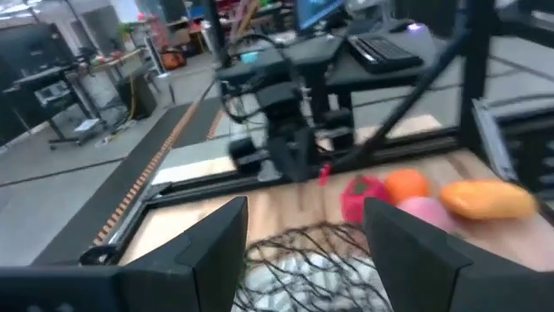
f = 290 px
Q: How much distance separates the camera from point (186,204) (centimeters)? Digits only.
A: 72.5
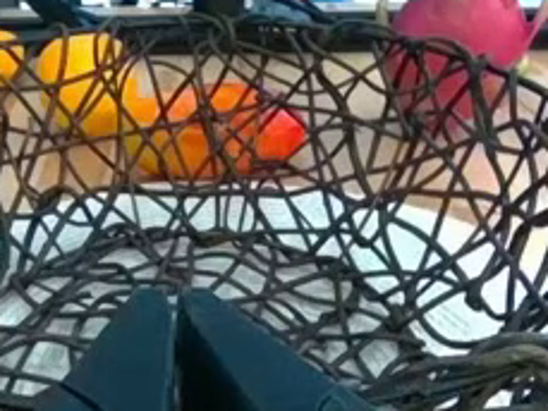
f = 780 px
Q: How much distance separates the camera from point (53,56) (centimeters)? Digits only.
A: 51.8
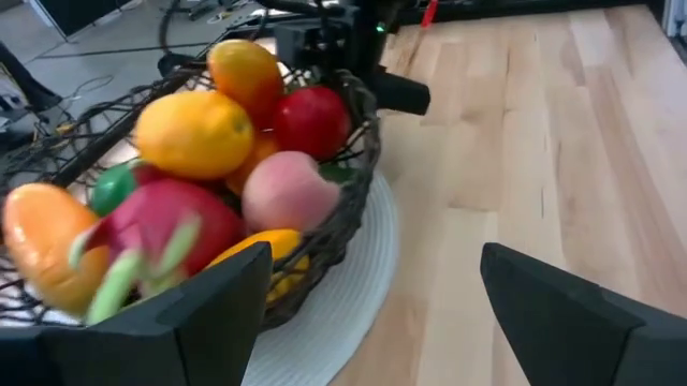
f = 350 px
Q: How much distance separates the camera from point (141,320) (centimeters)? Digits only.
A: 5.9
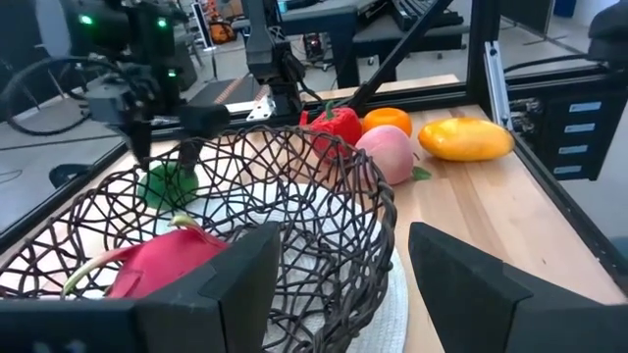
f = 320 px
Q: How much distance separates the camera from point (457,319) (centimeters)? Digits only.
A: 7.7
